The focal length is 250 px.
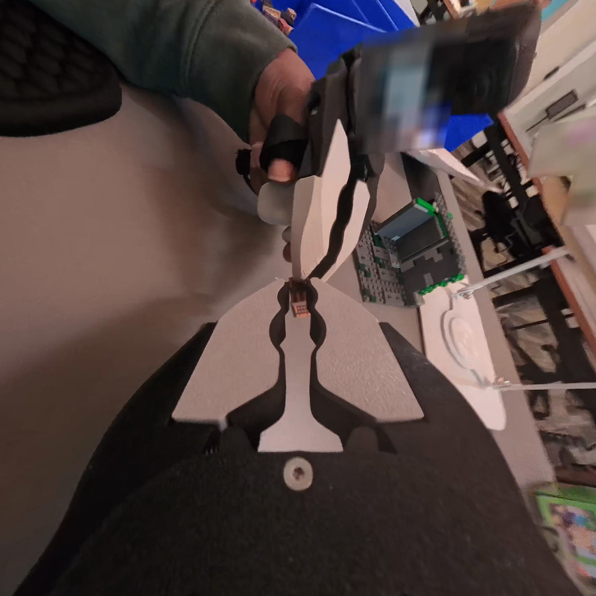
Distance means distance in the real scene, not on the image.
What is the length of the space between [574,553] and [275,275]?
46.2cm

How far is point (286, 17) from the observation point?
16.59 inches

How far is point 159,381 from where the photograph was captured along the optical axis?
0.238 feet

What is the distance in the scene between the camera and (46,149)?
168 mm

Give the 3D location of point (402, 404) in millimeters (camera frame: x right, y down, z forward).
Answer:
(28, 28, 67)

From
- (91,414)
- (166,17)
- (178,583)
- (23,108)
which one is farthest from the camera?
(166,17)

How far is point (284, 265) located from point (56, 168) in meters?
0.176

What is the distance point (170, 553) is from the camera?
1.57 inches

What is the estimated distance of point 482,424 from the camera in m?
0.062

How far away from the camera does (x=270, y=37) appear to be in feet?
0.593

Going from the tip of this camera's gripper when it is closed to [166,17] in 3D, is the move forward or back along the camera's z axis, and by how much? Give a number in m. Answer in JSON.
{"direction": "forward", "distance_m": 0.032}

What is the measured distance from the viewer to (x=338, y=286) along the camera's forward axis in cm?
27.4

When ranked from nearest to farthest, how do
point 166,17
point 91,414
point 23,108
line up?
point 91,414
point 23,108
point 166,17

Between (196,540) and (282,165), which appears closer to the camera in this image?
(196,540)

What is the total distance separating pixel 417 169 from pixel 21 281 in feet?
2.039

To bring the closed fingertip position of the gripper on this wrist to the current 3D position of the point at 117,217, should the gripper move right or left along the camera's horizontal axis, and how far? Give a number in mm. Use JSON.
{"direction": "left", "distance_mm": 128}

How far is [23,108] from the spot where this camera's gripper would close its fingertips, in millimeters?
203

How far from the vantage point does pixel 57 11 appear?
0.172m

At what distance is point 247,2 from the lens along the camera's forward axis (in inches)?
7.18

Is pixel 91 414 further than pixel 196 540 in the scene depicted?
Yes

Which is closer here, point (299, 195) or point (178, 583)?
point (178, 583)

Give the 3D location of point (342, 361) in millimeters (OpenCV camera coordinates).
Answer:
(14, 20, 79)

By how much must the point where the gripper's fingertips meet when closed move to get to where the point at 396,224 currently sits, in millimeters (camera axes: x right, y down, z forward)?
(126, -86, 176)

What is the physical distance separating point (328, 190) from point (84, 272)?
0.157 m

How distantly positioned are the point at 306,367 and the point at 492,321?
0.424 meters

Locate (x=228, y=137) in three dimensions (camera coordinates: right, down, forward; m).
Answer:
(-0.073, -0.171, 0.266)

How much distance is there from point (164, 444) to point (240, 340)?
0.120ft
